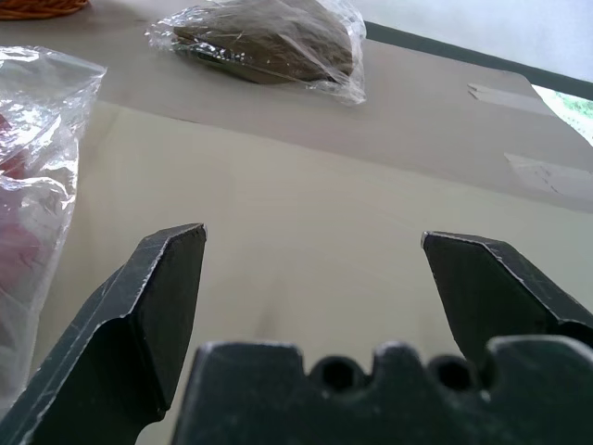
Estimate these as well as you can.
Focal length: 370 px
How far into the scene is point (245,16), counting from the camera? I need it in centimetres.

Approx. 28.4 cm

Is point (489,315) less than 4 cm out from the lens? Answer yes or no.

No

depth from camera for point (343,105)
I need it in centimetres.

Approx. 28.6 cm

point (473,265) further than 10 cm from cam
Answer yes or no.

No

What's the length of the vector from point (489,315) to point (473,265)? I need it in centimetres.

Approx. 1.1 cm

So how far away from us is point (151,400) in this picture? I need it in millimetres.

Approx. 66 mm

